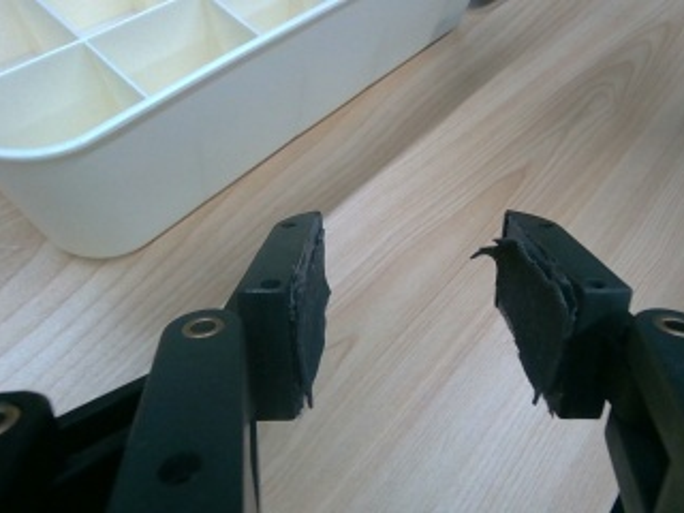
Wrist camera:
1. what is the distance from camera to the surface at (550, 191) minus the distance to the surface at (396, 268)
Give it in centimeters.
about 3.6 cm
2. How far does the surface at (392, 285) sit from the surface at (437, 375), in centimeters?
about 4.4 cm
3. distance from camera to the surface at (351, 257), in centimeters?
about 21.5 cm
